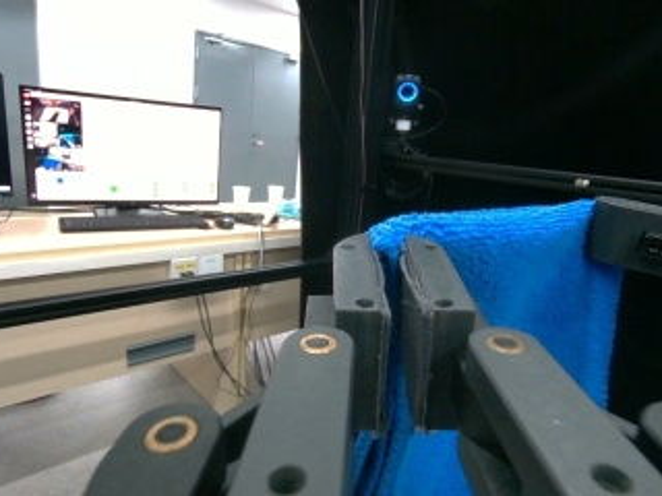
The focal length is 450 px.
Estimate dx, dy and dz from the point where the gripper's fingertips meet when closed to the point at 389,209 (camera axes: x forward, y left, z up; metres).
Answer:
(1.302, -0.175, 0.128)

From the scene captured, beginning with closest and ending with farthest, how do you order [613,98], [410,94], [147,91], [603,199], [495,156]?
[603,199] < [613,98] < [495,156] < [410,94] < [147,91]

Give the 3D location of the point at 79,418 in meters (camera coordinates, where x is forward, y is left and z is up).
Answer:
(1.633, 0.909, -0.619)

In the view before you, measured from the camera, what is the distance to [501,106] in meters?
1.132

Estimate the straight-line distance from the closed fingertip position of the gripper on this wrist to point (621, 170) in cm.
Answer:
102.9

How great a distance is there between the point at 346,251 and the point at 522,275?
0.290 feet

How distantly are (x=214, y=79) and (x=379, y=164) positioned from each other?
3.604m

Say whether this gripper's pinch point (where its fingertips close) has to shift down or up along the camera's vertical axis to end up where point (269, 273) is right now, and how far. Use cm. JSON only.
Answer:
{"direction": "down", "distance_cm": 6.1}

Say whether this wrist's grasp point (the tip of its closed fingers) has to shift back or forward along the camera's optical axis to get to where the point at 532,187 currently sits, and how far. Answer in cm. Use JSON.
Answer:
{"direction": "forward", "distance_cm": 91.6}

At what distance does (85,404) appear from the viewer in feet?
5.655

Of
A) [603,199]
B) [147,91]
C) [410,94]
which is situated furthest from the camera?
[147,91]

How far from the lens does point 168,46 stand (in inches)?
153.40

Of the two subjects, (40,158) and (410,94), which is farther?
(40,158)

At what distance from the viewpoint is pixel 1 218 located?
4.541 ft

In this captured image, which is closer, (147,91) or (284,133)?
(147,91)

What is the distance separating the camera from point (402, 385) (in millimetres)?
93

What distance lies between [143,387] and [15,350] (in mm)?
766

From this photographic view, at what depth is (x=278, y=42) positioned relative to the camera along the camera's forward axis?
15.321ft

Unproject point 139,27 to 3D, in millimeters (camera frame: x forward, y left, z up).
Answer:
(3696, 1569, 1810)

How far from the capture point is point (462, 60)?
1.202 m

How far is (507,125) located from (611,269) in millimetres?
1043

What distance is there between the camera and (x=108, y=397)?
5.818ft

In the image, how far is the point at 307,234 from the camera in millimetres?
1299

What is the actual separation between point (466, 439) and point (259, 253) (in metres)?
1.491

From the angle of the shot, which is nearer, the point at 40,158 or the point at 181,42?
the point at 40,158

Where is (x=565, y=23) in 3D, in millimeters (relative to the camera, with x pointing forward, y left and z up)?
(988, -527, 503)

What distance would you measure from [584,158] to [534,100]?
18.9 cm
